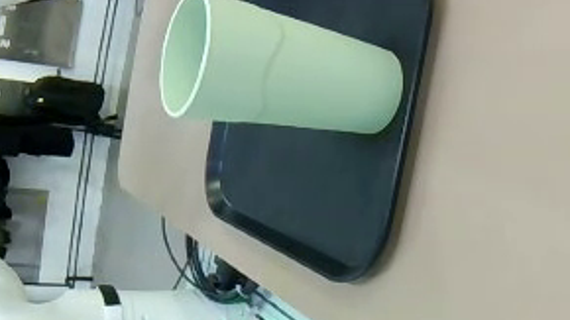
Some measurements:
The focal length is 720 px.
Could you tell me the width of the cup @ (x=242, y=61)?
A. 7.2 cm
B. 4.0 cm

A. 7.2 cm

